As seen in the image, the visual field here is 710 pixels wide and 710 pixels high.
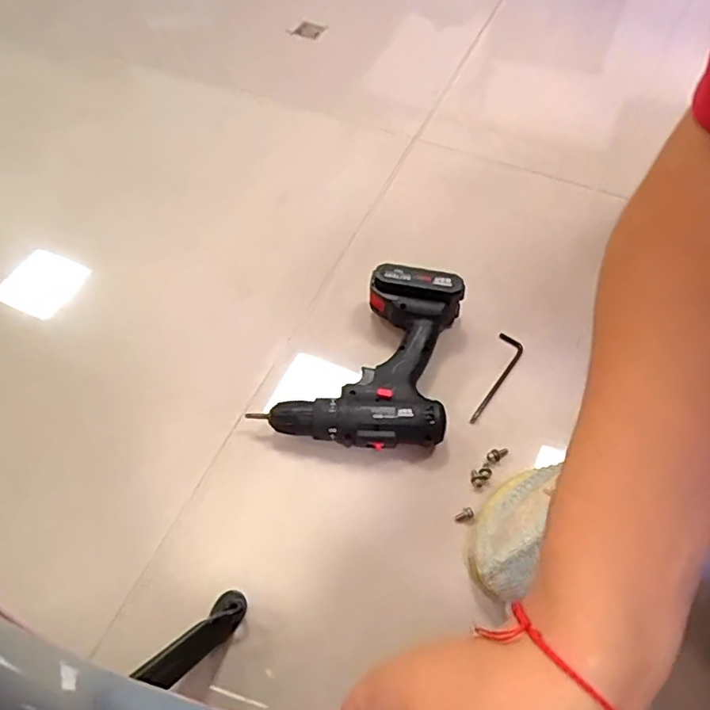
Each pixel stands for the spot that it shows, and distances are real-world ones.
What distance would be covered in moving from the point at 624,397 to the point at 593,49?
1932mm

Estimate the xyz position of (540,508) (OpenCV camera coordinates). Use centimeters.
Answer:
(16.7, 13.8, 50.9)

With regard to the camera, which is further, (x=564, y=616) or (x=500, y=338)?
(x=500, y=338)

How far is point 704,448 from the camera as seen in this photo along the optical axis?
215 millimetres

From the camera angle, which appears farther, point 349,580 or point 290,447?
point 290,447

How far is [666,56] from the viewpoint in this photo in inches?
73.21

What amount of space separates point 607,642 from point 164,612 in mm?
432

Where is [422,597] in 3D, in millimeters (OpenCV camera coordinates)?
(64, 230, 535)

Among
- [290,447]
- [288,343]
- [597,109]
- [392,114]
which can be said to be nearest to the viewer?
[290,447]

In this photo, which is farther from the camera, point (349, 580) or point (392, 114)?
point (392, 114)

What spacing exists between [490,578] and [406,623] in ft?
0.31

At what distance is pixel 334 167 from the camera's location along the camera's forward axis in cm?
153.8

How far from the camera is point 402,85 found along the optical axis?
1.65 m

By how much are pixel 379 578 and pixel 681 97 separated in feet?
6.77

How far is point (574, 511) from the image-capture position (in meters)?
0.21

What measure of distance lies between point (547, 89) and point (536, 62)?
0.309 feet

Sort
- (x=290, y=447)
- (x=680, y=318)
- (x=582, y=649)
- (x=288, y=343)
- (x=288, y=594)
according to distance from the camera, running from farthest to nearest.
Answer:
(x=288, y=343)
(x=290, y=447)
(x=288, y=594)
(x=680, y=318)
(x=582, y=649)

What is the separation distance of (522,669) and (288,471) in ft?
1.37

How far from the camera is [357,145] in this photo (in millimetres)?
1568

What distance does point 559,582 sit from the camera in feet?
0.66

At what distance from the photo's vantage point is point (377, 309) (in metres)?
0.68

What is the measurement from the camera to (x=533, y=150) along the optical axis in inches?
74.46

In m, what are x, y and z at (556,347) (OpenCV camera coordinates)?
(0.233, -0.009, 0.653)
